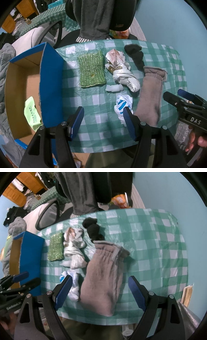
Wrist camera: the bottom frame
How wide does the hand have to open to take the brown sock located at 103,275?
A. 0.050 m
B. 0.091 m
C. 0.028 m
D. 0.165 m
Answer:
B.
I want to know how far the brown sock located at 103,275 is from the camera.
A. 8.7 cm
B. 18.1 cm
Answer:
B.
